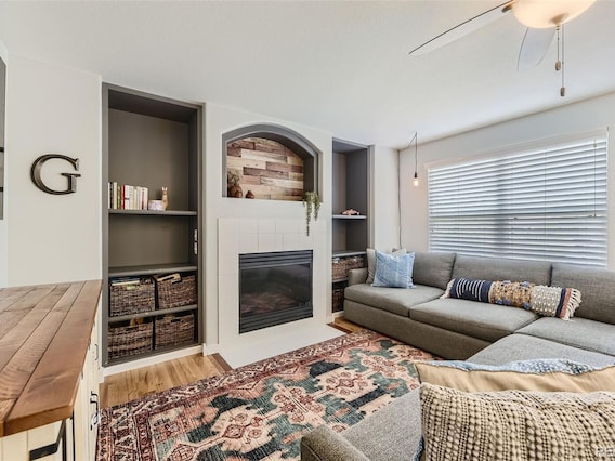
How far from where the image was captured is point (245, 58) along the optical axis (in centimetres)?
215

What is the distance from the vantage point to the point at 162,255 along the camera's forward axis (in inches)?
127

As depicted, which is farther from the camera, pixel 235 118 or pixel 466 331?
pixel 235 118

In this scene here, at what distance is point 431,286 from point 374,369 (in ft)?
5.25

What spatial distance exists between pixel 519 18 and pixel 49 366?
7.18 feet

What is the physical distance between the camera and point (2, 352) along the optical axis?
0.85 metres

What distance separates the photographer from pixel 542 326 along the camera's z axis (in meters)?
2.22

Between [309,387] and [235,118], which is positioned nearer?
[309,387]

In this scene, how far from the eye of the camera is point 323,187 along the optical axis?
150 inches

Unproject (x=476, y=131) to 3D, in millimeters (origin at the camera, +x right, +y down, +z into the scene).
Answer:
(2155, -1255, 3607)

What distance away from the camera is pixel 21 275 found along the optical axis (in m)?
2.16

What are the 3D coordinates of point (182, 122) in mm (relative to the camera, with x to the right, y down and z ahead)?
(-1389, -1205, 3327)

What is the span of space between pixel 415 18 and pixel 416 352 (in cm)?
275

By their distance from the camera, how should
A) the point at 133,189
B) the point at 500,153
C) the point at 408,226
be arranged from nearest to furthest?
1. the point at 133,189
2. the point at 500,153
3. the point at 408,226

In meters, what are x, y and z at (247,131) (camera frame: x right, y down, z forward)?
(-0.65, -1.09, 3.25)

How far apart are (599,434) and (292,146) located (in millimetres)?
3647

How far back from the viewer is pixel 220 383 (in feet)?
7.81

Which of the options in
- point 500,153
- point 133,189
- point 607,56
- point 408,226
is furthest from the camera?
point 408,226

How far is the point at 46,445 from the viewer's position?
626 mm

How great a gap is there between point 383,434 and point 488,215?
3299 mm

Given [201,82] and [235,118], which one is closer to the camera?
[201,82]

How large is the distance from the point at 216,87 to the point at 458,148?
306 cm

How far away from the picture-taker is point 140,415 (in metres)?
2.02
